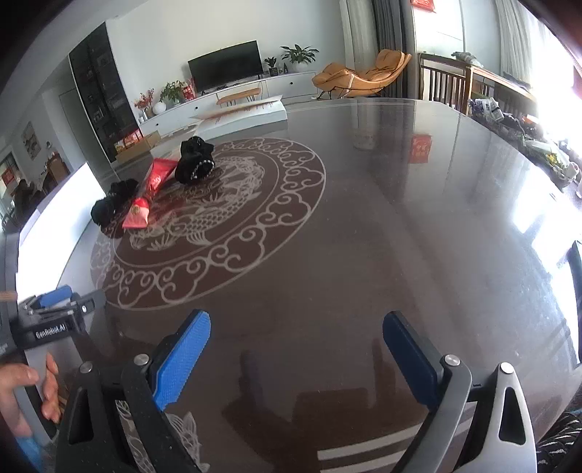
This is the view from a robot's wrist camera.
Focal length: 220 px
**Question:** For this image, determine the depth of the spot at pixel column 324, row 281.
A. 8.8 cm B. 16.2 cm
**Answer:** B

**Question:** For this image, determine the depth of the spot at pixel column 459, row 300.
A. 13.0 cm B. 28.3 cm
**Answer:** A

**Question:** For this image, determine the depth of the spot at pixel column 360, row 321.
A. 23.5 cm B. 8.1 cm C. 13.8 cm
**Answer:** C

**Question:** For this image, determine the depth of the spot at pixel column 141, row 134.
A. 110.0 cm B. 231.5 cm
**Answer:** B

**Question:** For this image, determine the depth of the spot at pixel column 221, row 213.
A. 15.6 cm B. 23.5 cm
**Answer:** B

**Question:** For this image, determine the depth of the spot at pixel column 477, row 163.
A. 34.4 cm B. 24.0 cm
**Answer:** B

